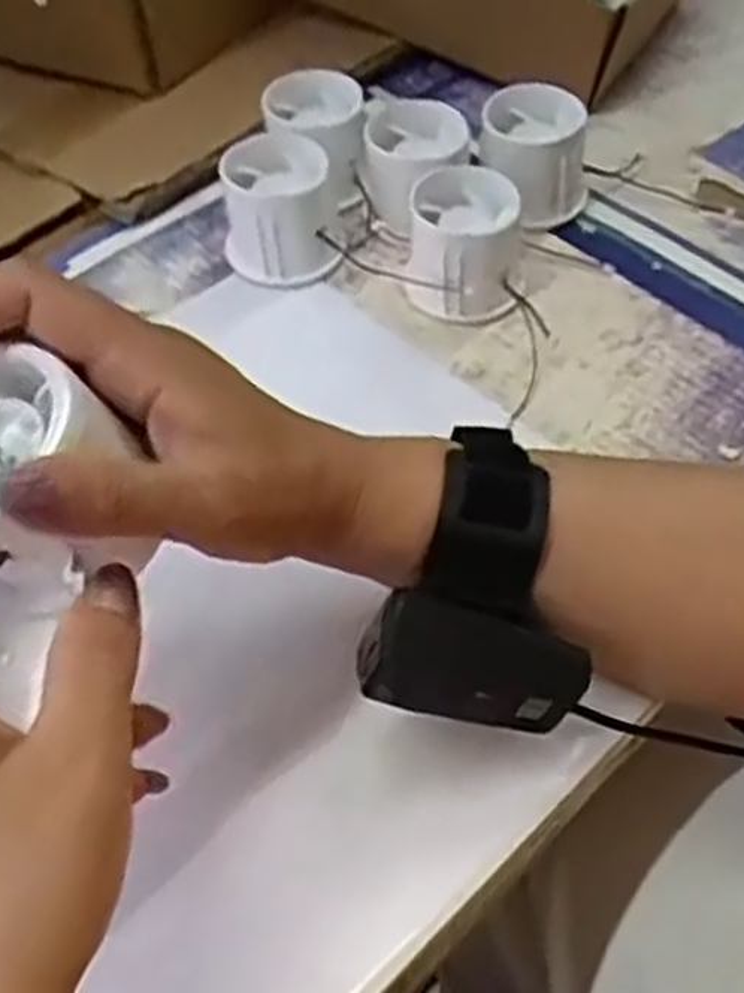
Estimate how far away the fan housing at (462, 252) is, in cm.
49.2
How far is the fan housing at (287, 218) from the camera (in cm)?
50.5
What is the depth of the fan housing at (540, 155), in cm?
53.1
